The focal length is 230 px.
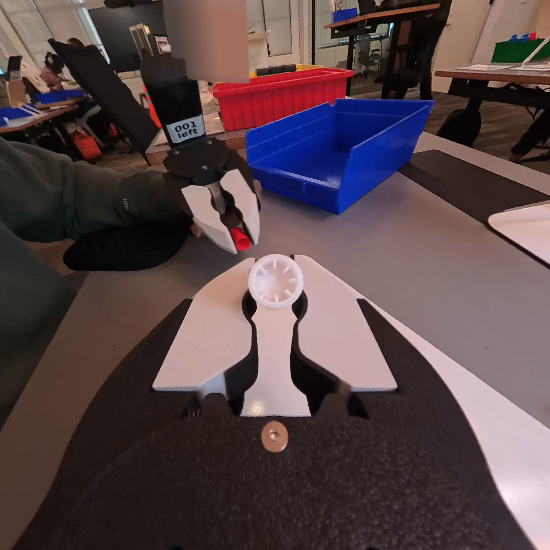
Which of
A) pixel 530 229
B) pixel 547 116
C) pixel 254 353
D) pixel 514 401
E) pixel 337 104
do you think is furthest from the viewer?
pixel 547 116

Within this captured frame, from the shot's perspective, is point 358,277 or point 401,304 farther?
point 358,277

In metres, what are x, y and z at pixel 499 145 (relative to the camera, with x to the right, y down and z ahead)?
(2.300, -1.330, 2.368)

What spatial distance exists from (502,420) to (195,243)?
1.242 feet

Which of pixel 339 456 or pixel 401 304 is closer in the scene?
pixel 339 456

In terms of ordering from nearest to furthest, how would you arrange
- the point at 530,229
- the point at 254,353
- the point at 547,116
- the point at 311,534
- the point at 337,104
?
1. the point at 311,534
2. the point at 254,353
3. the point at 530,229
4. the point at 337,104
5. the point at 547,116

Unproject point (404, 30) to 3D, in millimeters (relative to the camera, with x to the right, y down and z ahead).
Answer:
(1512, -2854, 2691)

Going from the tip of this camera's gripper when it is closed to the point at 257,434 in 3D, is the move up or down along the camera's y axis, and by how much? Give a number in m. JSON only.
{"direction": "down", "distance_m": 0.043}

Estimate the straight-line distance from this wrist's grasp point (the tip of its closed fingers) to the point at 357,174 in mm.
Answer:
273

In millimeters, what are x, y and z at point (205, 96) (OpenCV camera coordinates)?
(-319, -825, 1064)

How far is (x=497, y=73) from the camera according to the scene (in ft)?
4.39

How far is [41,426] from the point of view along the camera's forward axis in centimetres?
19.2

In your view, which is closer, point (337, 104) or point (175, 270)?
point (175, 270)

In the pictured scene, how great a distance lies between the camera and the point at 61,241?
43.6cm

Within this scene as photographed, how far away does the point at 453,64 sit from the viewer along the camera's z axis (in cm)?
397.6

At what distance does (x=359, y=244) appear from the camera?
1.039 feet

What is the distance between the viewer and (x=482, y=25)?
345.2 centimetres

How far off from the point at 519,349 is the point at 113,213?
1.741ft

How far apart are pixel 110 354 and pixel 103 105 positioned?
0.92 meters

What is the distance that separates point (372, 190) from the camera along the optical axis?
1.373 feet

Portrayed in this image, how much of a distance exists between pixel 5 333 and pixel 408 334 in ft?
1.30

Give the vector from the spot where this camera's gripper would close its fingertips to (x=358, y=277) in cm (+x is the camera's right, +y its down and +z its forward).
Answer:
(9.9, 1.1, 12.9)

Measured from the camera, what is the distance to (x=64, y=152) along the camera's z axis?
3148mm

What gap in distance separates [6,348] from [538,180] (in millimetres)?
757

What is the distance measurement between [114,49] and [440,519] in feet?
20.97

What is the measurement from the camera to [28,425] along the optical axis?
0.637ft

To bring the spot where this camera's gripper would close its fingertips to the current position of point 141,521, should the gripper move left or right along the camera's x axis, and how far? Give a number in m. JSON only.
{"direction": "left", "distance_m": 0.022}
